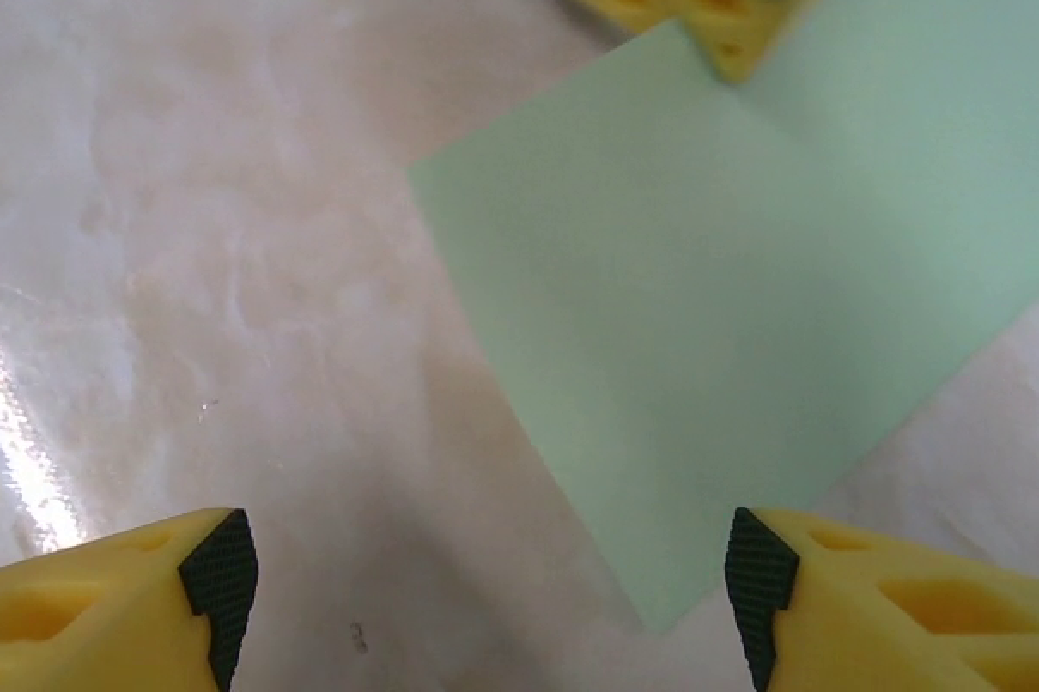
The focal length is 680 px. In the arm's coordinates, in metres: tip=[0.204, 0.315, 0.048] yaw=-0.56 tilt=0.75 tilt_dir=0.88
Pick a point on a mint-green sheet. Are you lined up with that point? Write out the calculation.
Mint-green sheet: pixel (716, 280)
Going straight down, the gripper lands at: (469, 528)
Error right in the picture ≈ 0.052 m
Error up in the picture ≈ 0.049 m
Picture right, in the arm's axes = (cos(yaw), sin(yaw)) = (cos(-0.56), sin(-0.56)) = (0.847, -0.531)
Picture up, in the arm's axes = (-sin(yaw), cos(yaw)) = (0.531, 0.847)
Move = error right × picture right + error up × picture up = 0.052 × (0.847, -0.531) + 0.049 × (0.531, 0.847) = (0.070, 0.014) m
Goal = tip + move = (0.204, 0.315) + (0.070, 0.014) = (0.274, 0.329) m
Length of the move = √(0.070² + 0.014²) = 0.071 m
Lined up (within 0.02 m)? 0.071 ≥ 0.02, so no
